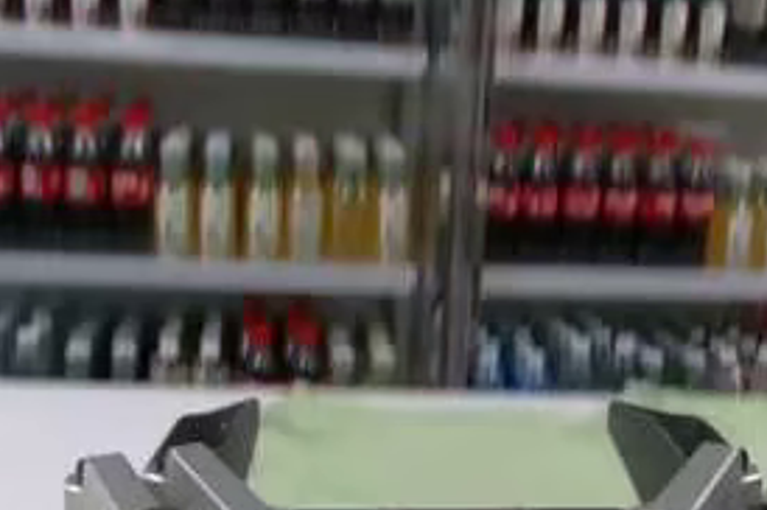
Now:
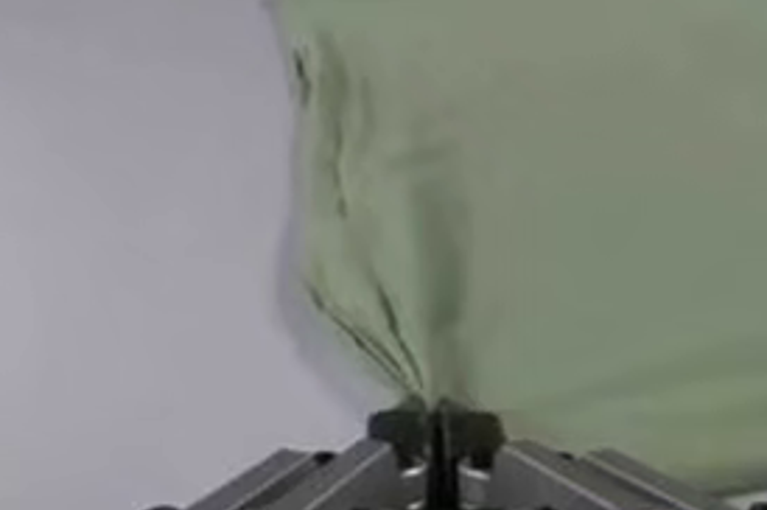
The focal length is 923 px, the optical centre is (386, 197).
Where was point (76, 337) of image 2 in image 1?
out of view
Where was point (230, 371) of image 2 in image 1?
out of view
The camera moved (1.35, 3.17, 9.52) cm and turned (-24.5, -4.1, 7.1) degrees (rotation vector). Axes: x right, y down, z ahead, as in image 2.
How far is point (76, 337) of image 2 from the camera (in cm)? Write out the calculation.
Match in image 1: out of view, so can't triangulate
Estimated depth ≈ 28.8 cm
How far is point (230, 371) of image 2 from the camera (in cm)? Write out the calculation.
Match in image 1: out of view, so can't triangulate
Estimated depth ≈ 27.2 cm
